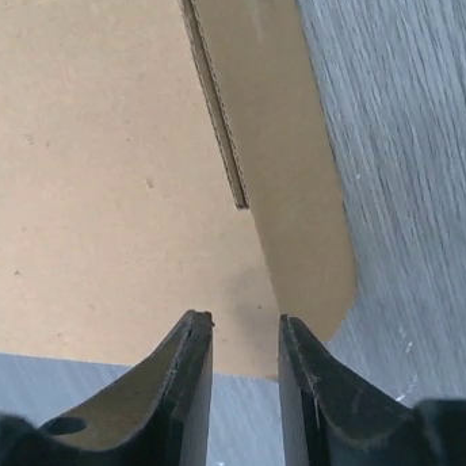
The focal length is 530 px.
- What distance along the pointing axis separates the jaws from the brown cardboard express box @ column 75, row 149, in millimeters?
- 59 millimeters.
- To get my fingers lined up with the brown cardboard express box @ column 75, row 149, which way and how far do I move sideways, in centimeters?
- 5.6 centimeters left.
